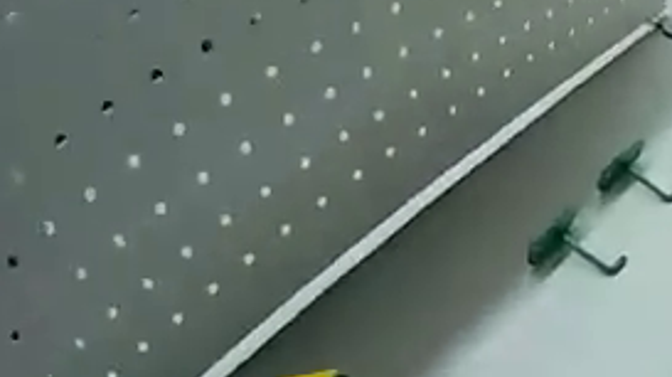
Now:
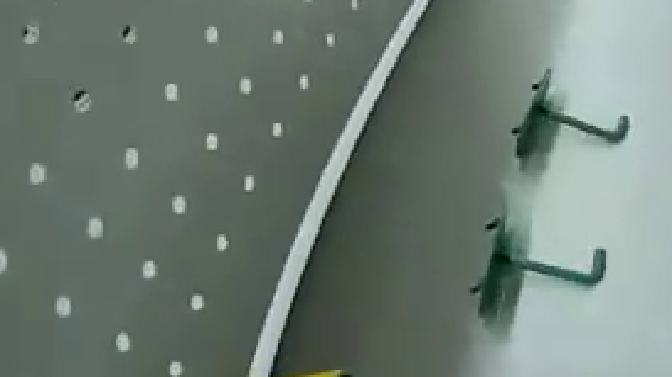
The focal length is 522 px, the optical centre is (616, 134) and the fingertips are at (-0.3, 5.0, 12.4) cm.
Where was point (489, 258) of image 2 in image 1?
[552, 229]
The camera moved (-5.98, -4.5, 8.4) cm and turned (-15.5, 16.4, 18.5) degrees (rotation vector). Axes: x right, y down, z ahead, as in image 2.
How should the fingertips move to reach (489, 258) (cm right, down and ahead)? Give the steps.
Same point in image 1: (552, 229)
Lens distortion: small
Corrected for the turn = (552, 229) rotated by (15.5, -16.4, -18.5) degrees = (408, 131)
Shift in y = 131 - 258 = -127 px
Pixels from centre = 131 - 134 = -3 px
Depth = (focal length × move down - pixels from centre × move ahead) / shift = (522 × (-4.5) - (-3) × 8.4) / (-127) = (-2349 - (-25.2)) / (-127) = -2323.8 / (-127) = 18.3 cm
Right of the camera ≈ -4.6 cm
Down from the camera ≈ 4.5 cm
Offset = (right, down, depth) - fingertips = (-4.6, 4.5, 18.3) - (-0.3, 5.0, 12.4) = (-4.3, -0.5, 5.9) cm
Between the fingers? no
